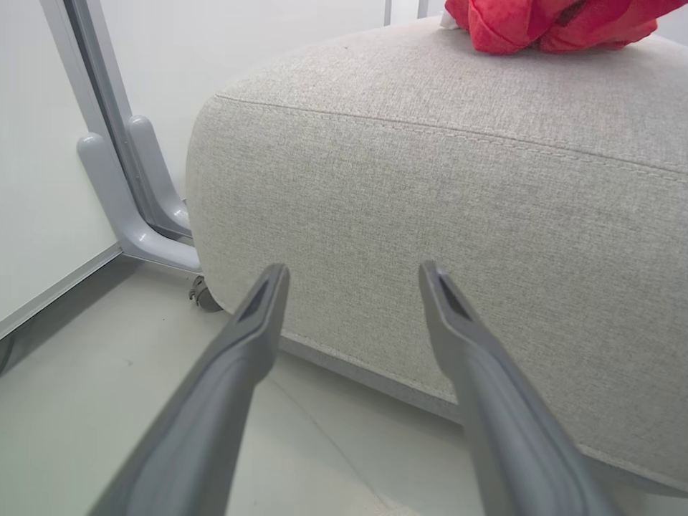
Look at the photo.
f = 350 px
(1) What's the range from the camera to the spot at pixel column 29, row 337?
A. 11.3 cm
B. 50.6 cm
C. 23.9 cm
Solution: B
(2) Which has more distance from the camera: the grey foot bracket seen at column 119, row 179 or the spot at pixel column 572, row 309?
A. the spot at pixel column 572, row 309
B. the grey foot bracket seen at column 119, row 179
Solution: B
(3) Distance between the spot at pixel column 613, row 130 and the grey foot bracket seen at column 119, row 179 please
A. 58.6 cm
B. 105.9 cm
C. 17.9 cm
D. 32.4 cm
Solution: A
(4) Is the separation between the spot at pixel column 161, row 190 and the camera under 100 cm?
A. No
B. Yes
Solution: B
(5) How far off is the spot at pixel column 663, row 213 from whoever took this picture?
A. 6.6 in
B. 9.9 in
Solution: A
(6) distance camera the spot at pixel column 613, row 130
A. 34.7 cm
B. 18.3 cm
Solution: B
